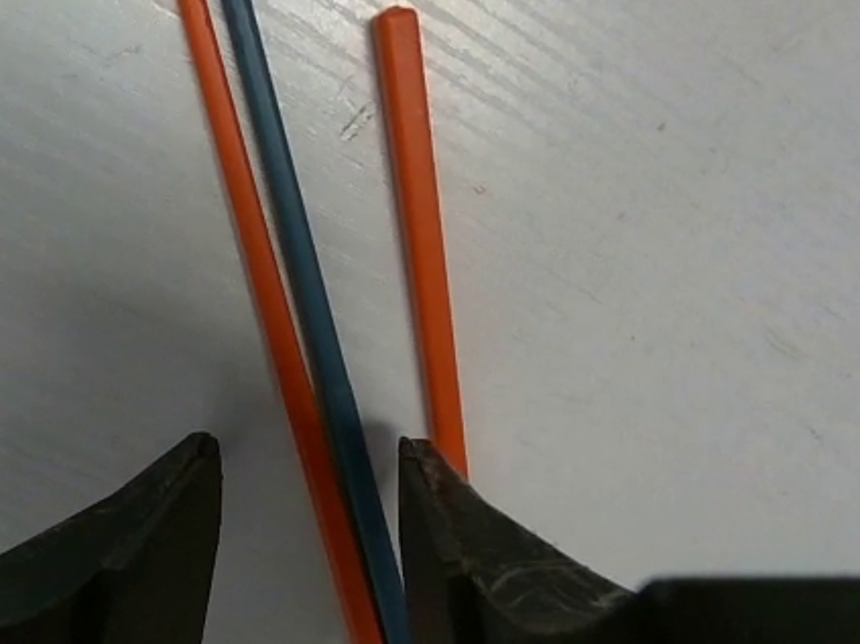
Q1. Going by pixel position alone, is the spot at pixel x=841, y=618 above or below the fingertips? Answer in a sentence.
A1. The spot at pixel x=841, y=618 appears below the fingertips in the camera image.

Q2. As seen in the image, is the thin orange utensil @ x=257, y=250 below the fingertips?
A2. No.

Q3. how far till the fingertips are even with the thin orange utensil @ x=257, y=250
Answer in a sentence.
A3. The approach depth from the fingertips to the thin orange utensil @ x=257, y=250 is about 2 cm.

